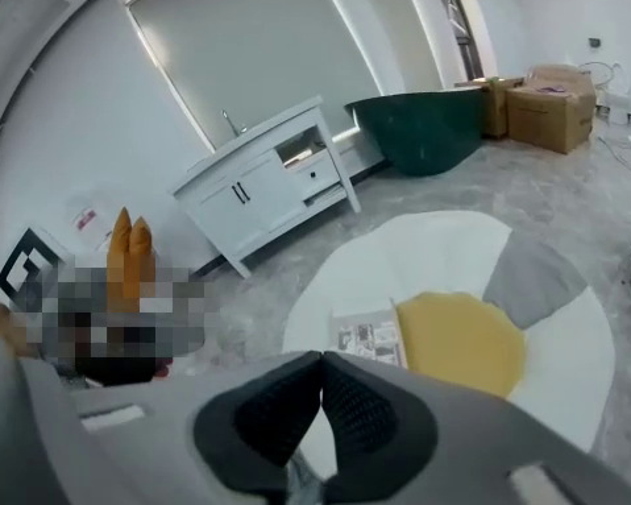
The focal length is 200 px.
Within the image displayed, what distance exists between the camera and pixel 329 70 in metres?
1.260

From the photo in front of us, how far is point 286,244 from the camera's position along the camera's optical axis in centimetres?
142.5

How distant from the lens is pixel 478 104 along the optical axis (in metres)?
1.042

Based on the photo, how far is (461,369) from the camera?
0.294 meters

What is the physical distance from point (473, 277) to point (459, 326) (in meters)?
0.182

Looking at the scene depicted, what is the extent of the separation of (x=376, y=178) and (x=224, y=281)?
1.479m

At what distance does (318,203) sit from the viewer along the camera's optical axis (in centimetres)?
122.5

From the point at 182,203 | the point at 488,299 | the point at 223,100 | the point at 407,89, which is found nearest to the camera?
the point at 488,299

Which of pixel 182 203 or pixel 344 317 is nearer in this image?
pixel 344 317

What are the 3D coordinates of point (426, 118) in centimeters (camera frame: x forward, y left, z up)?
(94.0, -63.3, 78.4)

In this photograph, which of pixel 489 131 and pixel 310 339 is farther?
pixel 489 131

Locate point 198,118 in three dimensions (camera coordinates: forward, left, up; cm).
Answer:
(120.0, 86.6, 98.7)

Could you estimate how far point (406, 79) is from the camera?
54.29 inches

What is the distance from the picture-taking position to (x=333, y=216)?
1414 mm

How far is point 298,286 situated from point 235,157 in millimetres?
760

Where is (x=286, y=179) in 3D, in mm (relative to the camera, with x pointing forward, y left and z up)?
(1095, 166, 411)

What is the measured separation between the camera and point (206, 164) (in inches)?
36.23

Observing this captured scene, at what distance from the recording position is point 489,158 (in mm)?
1096

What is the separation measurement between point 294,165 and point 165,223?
118.6 cm

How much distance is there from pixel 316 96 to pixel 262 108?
602 mm

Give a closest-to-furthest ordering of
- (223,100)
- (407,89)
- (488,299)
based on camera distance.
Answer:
(488,299) → (223,100) → (407,89)

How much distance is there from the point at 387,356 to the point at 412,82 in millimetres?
2195

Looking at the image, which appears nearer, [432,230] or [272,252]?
[432,230]
